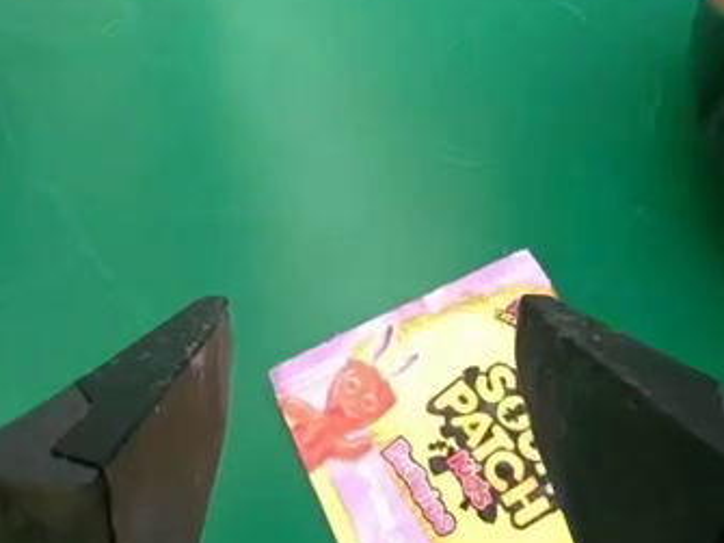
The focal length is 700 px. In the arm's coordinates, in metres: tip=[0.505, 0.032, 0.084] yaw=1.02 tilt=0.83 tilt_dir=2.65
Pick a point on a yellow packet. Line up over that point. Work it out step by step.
Yellow packet: pixel (437, 442)
Spot straight below the gripper: (365, 429)
Gap right in the picture: about 0.018 m
Gap up in the picture: about -0.003 m
Picture right, in the arm's axes = (cos(yaw), sin(yaw)) = (cos(1.02), sin(1.02)) = (0.523, 0.852)
Picture up, in the arm's axes = (-sin(yaw), cos(yaw)) = (-0.852, 0.523)
Move = gap right * picture right + gap up * picture up = 0.018 * (0.523, 0.852) + (-0.003) * (-0.852, 0.523) = (0.012, 0.014) m
Goal = tip + move = (0.505, 0.032) + (0.012, 0.014) = (0.517, 0.046) m
Length of the move = sqrt(0.012^2 + 0.014^2) = 0.018 m
Lined up already (within 0.02 m)? 0.018 < 0.02, so yes
